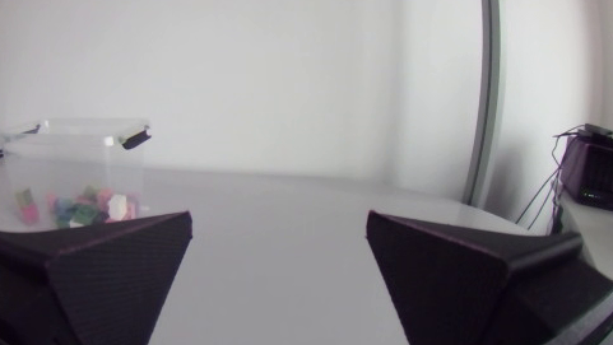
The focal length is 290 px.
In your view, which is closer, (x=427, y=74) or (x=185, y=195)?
(x=185, y=195)

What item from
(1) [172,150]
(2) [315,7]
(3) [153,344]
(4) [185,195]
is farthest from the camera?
(1) [172,150]

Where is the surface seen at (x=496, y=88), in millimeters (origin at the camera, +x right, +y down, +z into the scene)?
(462, -187, 568)

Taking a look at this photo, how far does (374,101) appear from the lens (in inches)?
31.48

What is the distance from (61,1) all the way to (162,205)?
0.780 m

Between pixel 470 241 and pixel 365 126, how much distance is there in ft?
2.590

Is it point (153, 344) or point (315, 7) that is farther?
point (315, 7)

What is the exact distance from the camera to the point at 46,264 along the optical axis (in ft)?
0.109

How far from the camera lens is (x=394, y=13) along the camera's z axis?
0.727 metres

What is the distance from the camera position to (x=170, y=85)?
70.9 centimetres

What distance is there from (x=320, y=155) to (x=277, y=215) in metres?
0.314

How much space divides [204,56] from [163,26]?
6.12 inches

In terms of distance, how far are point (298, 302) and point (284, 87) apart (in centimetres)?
57.7

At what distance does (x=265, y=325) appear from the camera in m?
0.289

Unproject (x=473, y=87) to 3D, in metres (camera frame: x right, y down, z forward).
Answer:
(0.567, -0.269, 0.828)

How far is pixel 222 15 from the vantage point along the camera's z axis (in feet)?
2.200

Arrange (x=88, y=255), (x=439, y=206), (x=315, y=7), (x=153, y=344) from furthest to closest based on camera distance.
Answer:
(x=315, y=7)
(x=439, y=206)
(x=153, y=344)
(x=88, y=255)

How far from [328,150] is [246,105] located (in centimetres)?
26.3

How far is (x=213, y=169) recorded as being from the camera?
0.798 meters

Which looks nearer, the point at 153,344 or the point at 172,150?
the point at 153,344

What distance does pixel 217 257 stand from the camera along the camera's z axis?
0.404 metres

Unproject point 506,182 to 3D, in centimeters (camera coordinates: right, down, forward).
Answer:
(80.6, 6.1, 96.6)

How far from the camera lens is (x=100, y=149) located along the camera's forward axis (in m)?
0.318
